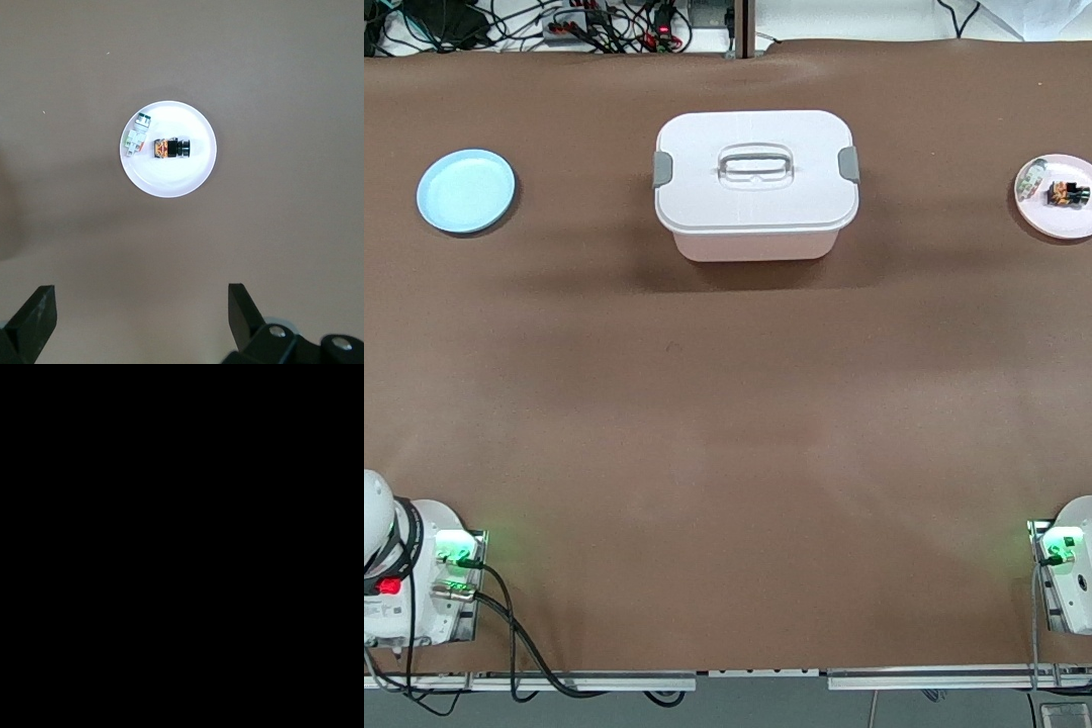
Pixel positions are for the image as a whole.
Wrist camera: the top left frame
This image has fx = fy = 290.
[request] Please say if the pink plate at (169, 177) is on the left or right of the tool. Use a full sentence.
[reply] To line up with the pink plate at (169, 177), the gripper must shift right.
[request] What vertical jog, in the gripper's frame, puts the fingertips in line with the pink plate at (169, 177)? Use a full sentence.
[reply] In the wrist camera image, the vertical offset of the pink plate at (169, 177) from the gripper's pointing line is 23 millimeters up.
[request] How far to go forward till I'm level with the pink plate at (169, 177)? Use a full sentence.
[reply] The gripper's remaining advance to be level with the pink plate at (169, 177) is 426 millimeters.
